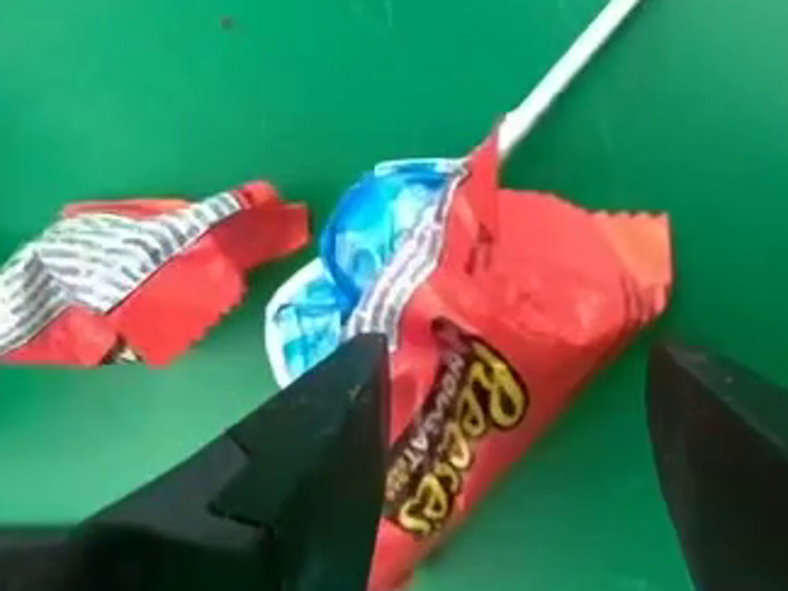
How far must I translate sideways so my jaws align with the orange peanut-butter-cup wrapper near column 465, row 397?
That's 0.8 cm left.

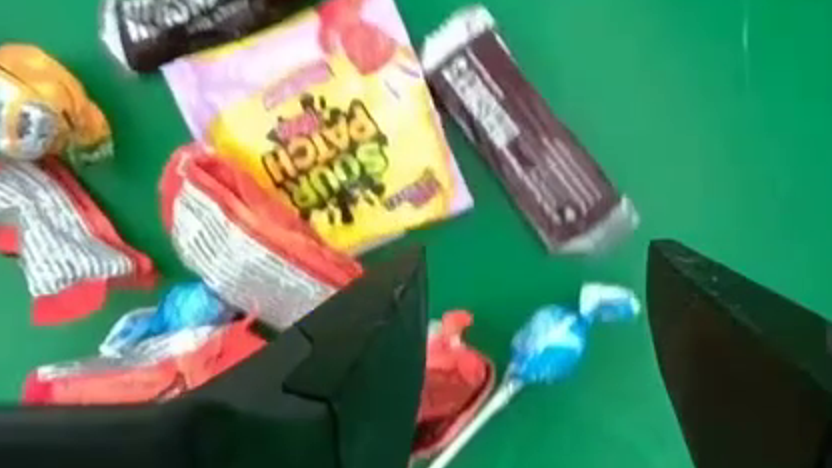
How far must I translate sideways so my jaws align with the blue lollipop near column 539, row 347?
That's 0.9 cm right.

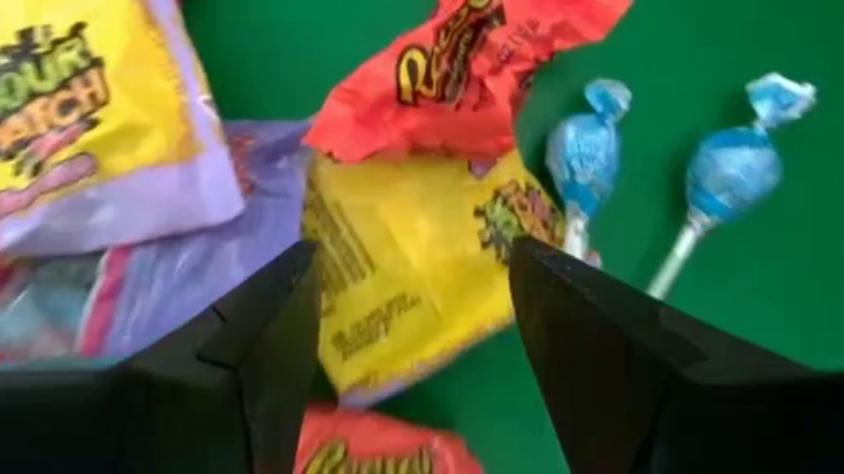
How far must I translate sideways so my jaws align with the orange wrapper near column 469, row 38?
That's 1.7 cm right.

